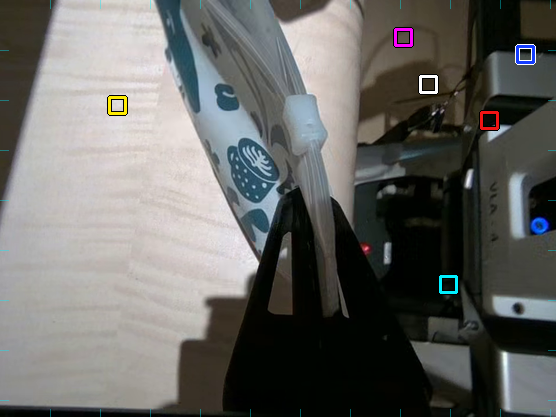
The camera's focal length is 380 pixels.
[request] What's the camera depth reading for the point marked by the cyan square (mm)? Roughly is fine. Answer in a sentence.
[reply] The distance between the lens and the point marked by the cyan square is 491mm.
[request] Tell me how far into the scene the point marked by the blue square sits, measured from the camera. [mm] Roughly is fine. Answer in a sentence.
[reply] From the lens, the point marked by the blue square is about 406mm away.
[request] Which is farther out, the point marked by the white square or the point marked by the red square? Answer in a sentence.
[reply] Looking at the point marked by the white square and the point marked by the red square, the one further back is the point marked by the white square.
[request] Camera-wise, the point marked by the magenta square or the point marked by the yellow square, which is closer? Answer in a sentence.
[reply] Of the point marked by the magenta square and the point marked by the yellow square, the one in front from the camera's view is the point marked by the yellow square.
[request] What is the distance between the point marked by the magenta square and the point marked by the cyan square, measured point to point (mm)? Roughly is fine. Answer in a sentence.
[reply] The 3D distance between the point marked by the magenta square and the point marked by the cyan square comes to 867mm.
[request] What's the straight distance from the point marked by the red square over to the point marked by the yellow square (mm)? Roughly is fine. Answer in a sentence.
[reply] The real-world distance between the point marked by the red square and the point marked by the yellow square is approximately 376mm.
